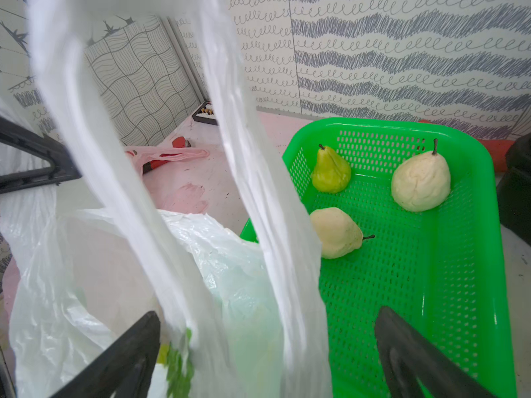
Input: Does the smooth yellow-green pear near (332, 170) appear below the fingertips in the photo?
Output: no
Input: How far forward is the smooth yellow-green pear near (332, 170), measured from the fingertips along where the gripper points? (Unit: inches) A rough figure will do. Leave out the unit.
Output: 11
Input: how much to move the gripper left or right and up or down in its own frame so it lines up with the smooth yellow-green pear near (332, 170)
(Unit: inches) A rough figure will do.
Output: 4 right / 2 down
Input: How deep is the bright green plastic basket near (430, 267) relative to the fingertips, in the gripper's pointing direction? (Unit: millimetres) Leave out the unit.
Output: 167
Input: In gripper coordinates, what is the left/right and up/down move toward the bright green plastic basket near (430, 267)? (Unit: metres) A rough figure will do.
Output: 0.22 right / 0.13 down
